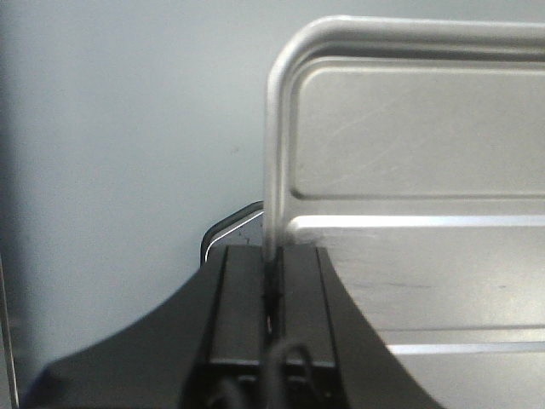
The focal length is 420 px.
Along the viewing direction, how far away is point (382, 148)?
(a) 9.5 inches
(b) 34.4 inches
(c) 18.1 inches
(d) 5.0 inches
d
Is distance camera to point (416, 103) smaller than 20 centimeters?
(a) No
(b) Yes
b
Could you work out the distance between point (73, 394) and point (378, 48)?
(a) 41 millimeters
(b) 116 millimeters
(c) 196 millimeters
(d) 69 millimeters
b
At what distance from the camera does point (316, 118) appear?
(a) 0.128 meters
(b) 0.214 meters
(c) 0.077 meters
a
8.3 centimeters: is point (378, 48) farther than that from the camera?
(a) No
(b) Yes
b
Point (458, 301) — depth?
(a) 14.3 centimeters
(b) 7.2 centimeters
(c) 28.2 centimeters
a
